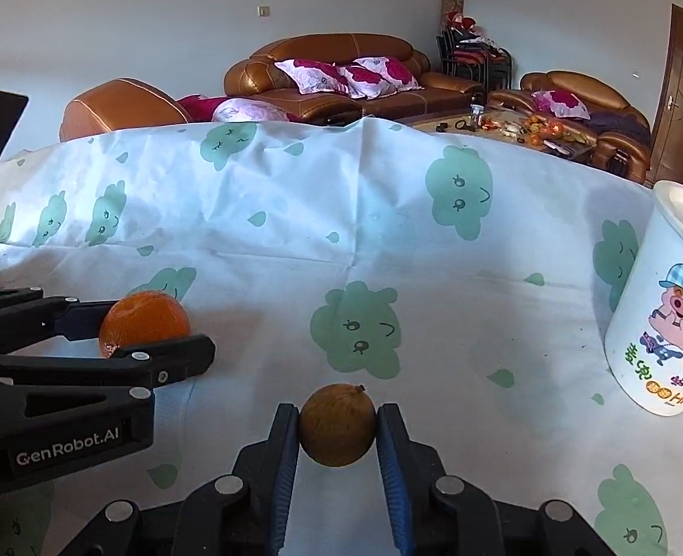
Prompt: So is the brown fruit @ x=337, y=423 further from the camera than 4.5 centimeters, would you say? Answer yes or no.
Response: yes

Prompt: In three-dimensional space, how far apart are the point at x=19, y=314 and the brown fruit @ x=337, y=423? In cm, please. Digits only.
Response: 14.5

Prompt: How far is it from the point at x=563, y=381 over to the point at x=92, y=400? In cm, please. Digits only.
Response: 19.5

